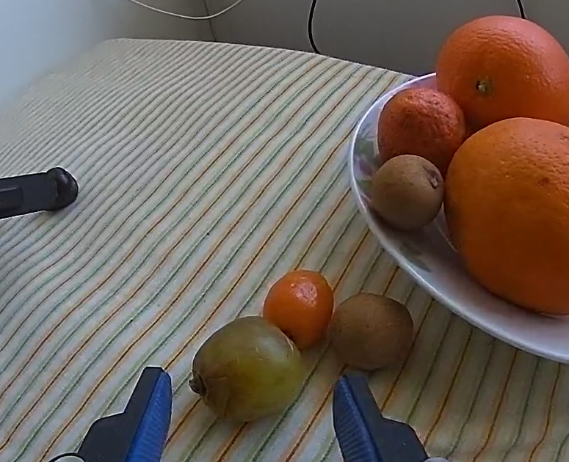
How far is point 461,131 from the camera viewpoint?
0.156 metres

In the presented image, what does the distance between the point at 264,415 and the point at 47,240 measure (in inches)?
6.18

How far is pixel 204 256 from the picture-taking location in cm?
19.3

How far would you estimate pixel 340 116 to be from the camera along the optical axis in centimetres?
25.6

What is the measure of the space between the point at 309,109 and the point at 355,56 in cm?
28.2

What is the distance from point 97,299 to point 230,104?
15.4 centimetres

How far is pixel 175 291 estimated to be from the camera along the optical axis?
18.1cm

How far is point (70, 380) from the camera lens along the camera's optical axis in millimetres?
151

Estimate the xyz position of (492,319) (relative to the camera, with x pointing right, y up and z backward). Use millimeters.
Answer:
(61, -25, -120)

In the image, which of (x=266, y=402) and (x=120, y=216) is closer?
(x=266, y=402)

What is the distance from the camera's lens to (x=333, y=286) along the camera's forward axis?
0.569 ft

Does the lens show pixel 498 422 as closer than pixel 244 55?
Yes

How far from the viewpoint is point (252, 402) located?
0.408 feet

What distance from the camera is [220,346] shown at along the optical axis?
12.9 cm

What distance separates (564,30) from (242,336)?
1.406ft

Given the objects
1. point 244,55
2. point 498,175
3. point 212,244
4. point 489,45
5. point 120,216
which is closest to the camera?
point 498,175

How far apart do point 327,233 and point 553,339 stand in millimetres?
104

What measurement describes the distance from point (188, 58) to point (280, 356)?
29.9 cm

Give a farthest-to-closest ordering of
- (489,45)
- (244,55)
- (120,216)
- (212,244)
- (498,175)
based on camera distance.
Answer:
(244,55) > (120,216) > (212,244) > (489,45) > (498,175)

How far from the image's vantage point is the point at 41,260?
0.669 ft

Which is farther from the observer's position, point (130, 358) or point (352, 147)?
point (352, 147)

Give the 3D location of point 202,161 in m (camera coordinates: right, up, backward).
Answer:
(-0.044, 0.038, -0.240)

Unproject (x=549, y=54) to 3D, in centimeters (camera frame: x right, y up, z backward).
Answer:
(10.8, 7.3, -15.1)
